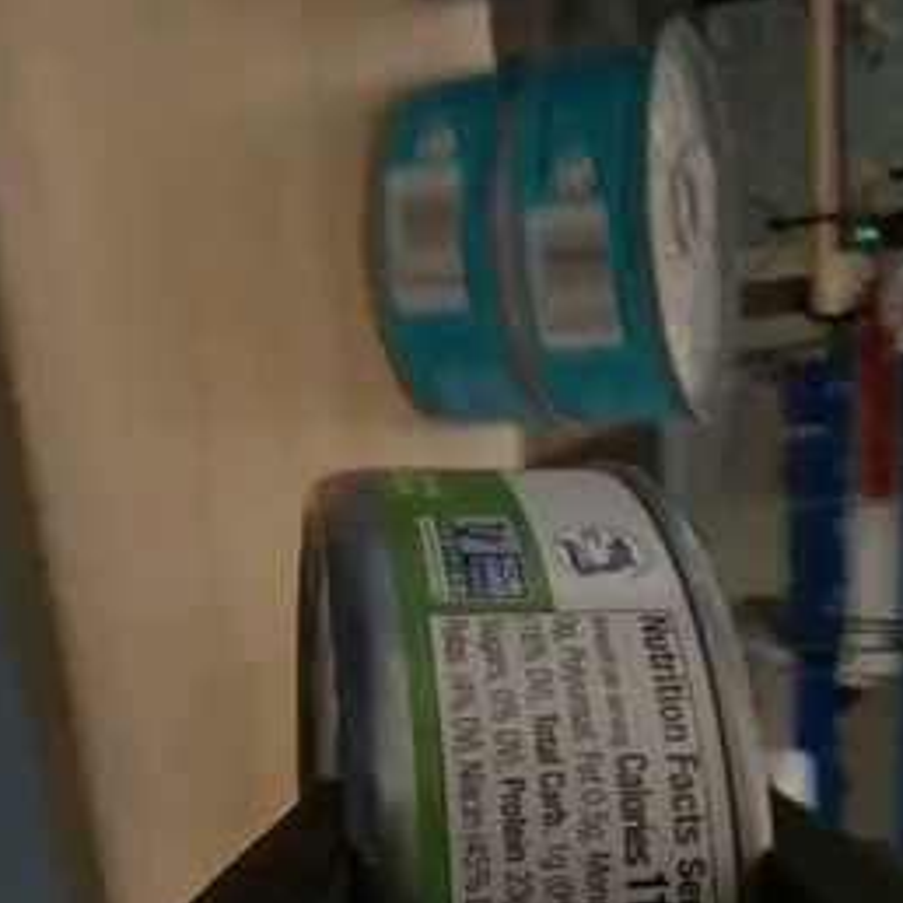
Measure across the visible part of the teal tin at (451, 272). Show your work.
Real size ≈ 7.4 cm
Edge pixels: (432, 84), (467, 421)
Size in the image = sqrt((467 - 432)^2 + (421 - 84)^2) = 339 px
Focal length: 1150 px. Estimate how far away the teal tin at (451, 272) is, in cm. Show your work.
Distance = focal length * real size / size in the image = 1150 * 7.4 / 339 = 25.1 cm
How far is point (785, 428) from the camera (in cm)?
461.0
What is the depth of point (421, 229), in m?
0.244
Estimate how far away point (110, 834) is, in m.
0.181
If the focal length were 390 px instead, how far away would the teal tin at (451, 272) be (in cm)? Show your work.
Distance = focal length * real size / size in the image = 390 * 7.4 / 339 = 8.5 cm
